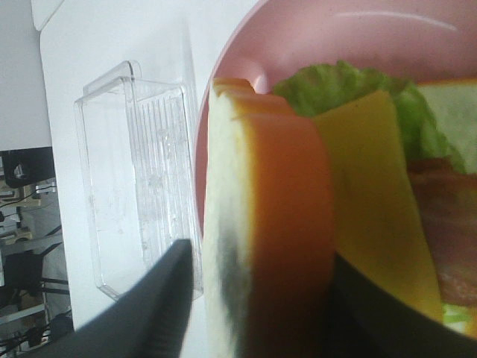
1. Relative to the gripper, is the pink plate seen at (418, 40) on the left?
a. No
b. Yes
a
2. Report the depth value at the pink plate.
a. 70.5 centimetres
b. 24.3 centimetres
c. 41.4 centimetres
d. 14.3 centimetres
d
